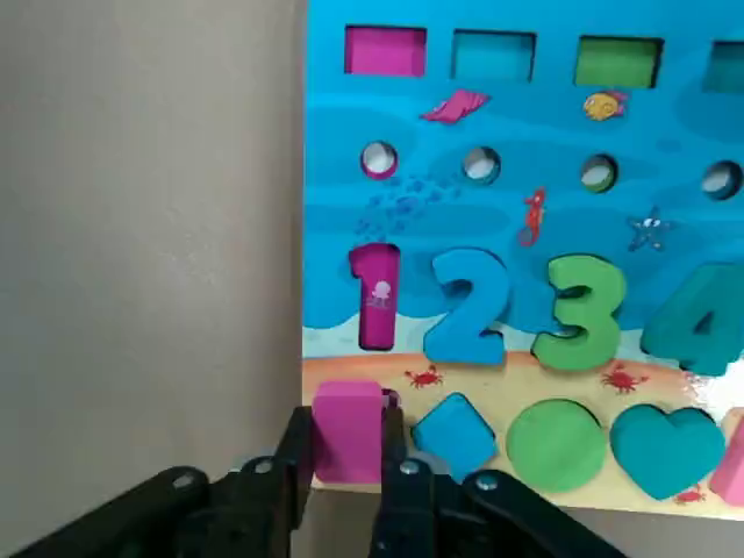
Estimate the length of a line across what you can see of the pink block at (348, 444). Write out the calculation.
Real span ≈ 3.2 cm
Endpoints: (348, 380), (348, 484)
Apparent span = 484 - 380 = 104 px
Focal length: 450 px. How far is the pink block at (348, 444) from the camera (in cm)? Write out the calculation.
Distance = focal length · real span / apparent span = 450 · 3.2 / 104 = 13.8 cm
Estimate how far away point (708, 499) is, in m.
0.17
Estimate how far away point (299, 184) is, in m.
0.15
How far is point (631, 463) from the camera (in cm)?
16.3
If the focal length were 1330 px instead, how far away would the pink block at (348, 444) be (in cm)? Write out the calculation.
Distance = focal length · real span / apparent span = 1330 · 3.2 / 104 = 40.9 cm
